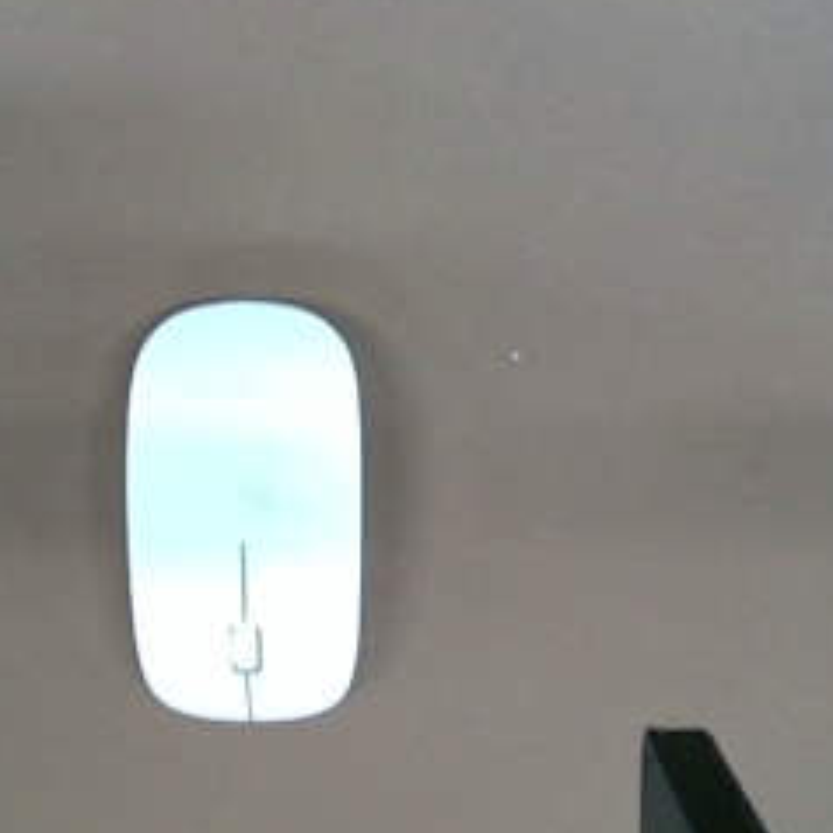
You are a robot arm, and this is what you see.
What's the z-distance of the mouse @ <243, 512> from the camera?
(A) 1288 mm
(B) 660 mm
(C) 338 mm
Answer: C
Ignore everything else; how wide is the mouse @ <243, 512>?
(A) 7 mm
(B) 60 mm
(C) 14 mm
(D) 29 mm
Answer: B
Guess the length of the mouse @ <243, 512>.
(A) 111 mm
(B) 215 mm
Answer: A
